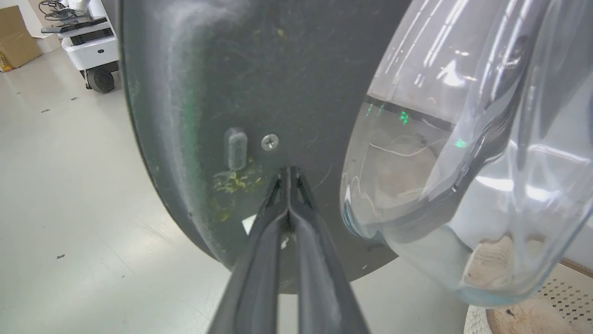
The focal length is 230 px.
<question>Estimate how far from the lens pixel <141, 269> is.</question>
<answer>~59.6cm.</answer>
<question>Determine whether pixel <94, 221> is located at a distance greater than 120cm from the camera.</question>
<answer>No.</answer>
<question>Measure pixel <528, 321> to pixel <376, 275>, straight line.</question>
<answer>~27.9cm.</answer>
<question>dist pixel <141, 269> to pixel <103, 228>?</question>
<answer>~22.3cm.</answer>
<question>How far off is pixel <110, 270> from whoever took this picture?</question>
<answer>~59.6cm.</answer>
